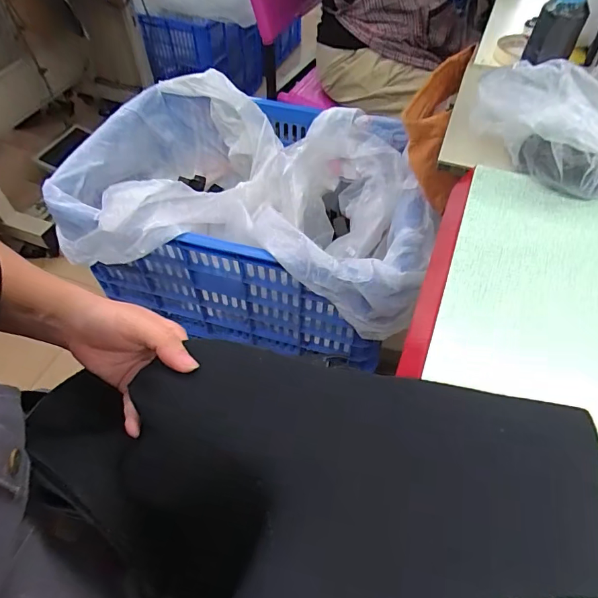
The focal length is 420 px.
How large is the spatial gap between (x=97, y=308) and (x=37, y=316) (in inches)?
2.41

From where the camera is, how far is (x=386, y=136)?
0.807m

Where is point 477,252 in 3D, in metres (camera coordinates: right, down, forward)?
(0.159, -0.041, 0.377)

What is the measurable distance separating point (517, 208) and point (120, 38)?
4.987 feet

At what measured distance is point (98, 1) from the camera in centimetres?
133.0

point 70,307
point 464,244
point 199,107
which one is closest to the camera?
point 70,307

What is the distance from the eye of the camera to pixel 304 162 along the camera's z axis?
2.686ft

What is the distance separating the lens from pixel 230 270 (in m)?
0.683

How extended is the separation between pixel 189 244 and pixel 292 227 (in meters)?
0.164

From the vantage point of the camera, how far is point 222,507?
0.960 ft

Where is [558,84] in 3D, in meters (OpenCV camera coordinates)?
(0.225, -0.186, 0.367)

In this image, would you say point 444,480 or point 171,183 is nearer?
point 444,480

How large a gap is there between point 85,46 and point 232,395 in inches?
71.76

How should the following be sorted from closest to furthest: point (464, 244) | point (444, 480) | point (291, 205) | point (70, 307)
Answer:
point (444, 480)
point (70, 307)
point (464, 244)
point (291, 205)

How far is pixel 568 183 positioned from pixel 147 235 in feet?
1.705

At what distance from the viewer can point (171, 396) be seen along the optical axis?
0.288 m

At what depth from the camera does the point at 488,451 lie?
269mm

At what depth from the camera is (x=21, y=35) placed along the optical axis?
1.379 metres

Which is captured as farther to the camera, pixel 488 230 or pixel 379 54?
pixel 379 54

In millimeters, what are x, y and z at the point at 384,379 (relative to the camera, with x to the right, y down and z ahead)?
(62, 59, 307)

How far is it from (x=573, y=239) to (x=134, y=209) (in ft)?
1.780

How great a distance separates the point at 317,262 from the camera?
0.573 metres

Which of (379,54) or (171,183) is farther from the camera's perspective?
(379,54)
